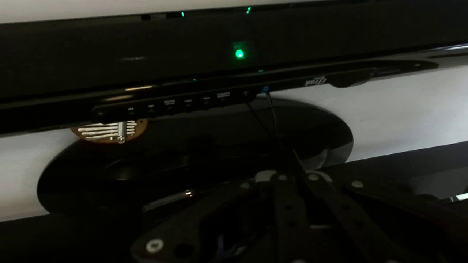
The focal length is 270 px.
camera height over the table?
Roughly 25.5 centimetres
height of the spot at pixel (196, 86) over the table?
Roughly 7.8 centimetres
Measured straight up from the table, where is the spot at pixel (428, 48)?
Roughly 8.0 centimetres
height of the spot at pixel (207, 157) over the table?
Roughly 0.0 centimetres
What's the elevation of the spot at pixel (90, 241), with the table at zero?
Roughly 6.9 centimetres
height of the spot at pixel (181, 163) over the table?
Roughly 0.0 centimetres
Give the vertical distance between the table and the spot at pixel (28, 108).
Roughly 7.5 centimetres
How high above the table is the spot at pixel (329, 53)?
Roughly 7.3 centimetres
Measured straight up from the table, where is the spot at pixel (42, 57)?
Roughly 4.8 centimetres
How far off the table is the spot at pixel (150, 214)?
Roughly 4.7 centimetres
